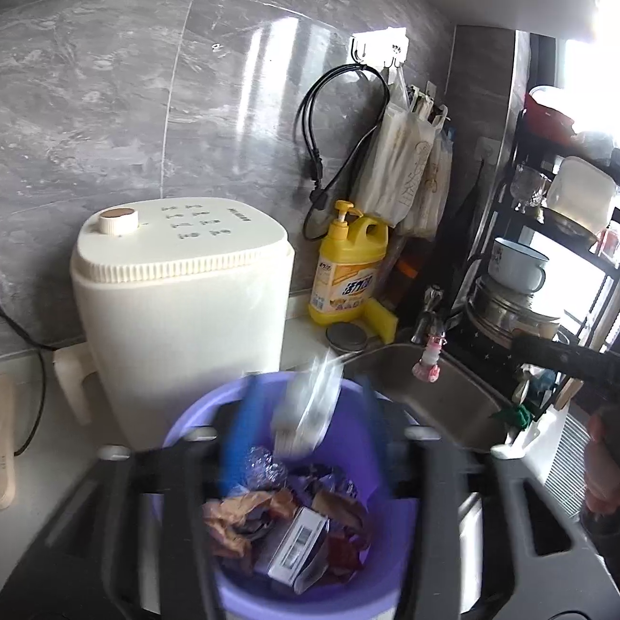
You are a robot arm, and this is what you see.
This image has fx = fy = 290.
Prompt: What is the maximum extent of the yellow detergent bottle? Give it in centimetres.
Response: Physically, the yellow detergent bottle is about 22.1 cm in length.

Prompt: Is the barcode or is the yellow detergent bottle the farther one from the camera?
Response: Of the barcode and the yellow detergent bottle, the camera is farther from the yellow detergent bottle.

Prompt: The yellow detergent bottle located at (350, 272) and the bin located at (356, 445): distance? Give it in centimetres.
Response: The Euclidean distance from the yellow detergent bottle to the bin measures 33.5 cm.

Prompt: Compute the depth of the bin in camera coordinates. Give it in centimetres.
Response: From the lens, the bin is about 24.1 cm away.

